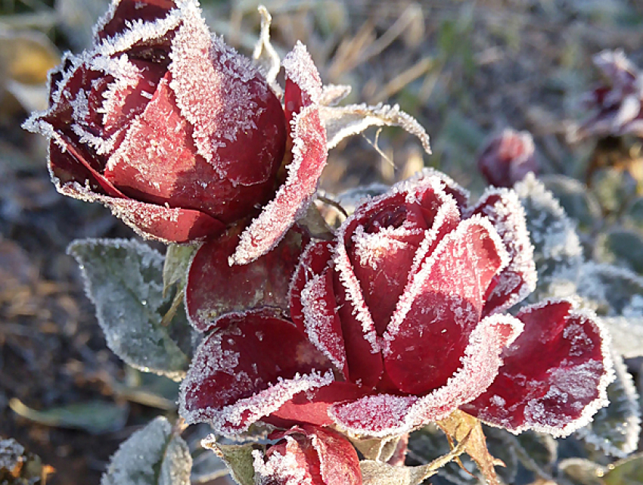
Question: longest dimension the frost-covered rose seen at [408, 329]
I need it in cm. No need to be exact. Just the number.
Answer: 6

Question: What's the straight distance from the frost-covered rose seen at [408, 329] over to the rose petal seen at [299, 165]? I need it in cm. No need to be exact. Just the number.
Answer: 3

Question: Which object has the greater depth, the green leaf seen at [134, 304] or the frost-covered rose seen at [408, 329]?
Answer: green leaf

